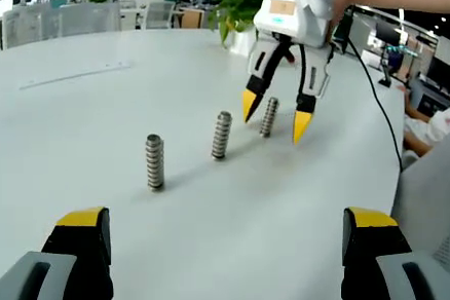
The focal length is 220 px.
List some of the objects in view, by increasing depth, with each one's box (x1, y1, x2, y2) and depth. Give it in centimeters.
1. metal spring: [146, 134, 164, 191]; 16.6 cm
2. metal spring: [212, 111, 232, 160]; 22.6 cm
3. metal spring: [260, 98, 278, 138]; 28.1 cm
4. grey mesh chair: [59, 3, 120, 37]; 83.3 cm
5. grey mesh chair: [144, 1, 176, 29]; 287.3 cm
6. black computer monitor: [376, 22, 401, 46]; 361.9 cm

